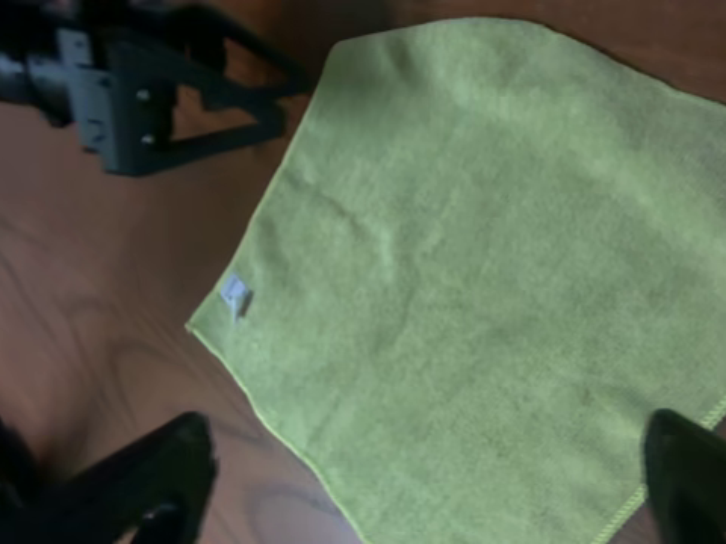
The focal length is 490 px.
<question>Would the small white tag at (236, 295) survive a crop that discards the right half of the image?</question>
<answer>Yes.</answer>
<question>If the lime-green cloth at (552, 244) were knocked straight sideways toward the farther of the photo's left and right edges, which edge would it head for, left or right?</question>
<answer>Left.</answer>
